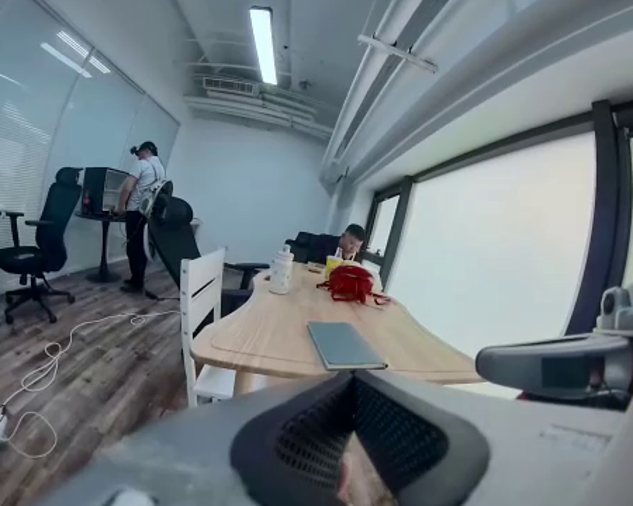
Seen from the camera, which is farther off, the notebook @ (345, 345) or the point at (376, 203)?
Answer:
point at (376, 203)
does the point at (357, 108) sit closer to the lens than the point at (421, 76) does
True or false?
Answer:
false
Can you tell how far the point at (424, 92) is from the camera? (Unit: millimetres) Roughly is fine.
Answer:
1010
